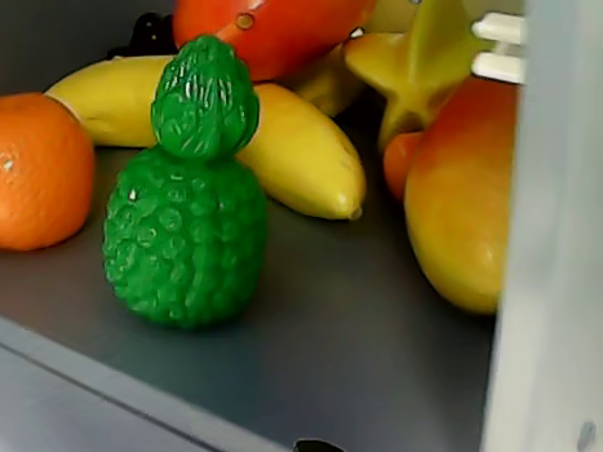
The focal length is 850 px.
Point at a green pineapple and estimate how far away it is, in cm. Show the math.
Position in the image: (185, 226)
Opposite edges: (118, 182), (256, 182)
Size in the image = 256 - 118 = 138 px
Physical size ≈ 3.4 cm
Distance from the camera = focal length * physical size / size in the image = 850 * 3.4 / 138 = 20.9 cm
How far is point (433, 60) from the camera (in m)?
0.266
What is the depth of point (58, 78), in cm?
34.7
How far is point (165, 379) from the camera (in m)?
0.207
